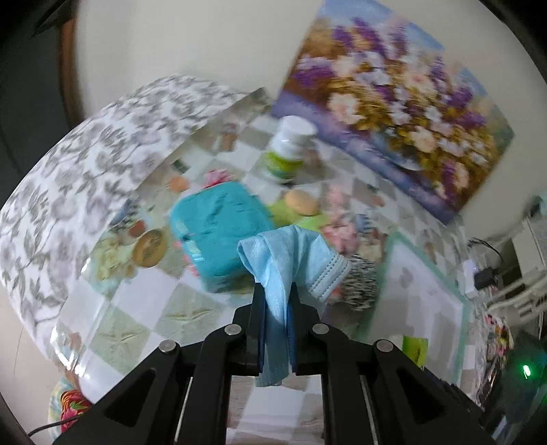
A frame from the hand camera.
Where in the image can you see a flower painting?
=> (393, 103)
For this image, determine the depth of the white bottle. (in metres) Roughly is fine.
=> 0.28
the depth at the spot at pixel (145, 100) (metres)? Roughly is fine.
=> 0.37
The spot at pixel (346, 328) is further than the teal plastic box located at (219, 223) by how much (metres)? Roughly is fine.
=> 0.08
